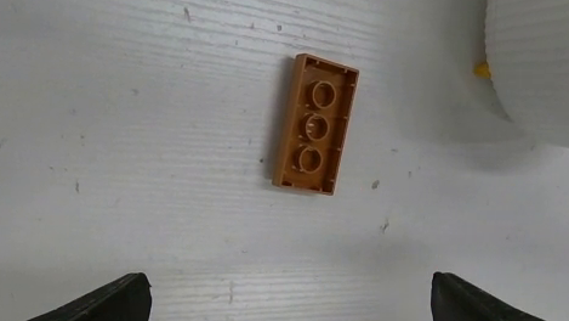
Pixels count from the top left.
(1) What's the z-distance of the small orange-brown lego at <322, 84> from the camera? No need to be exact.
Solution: About 23 centimetres
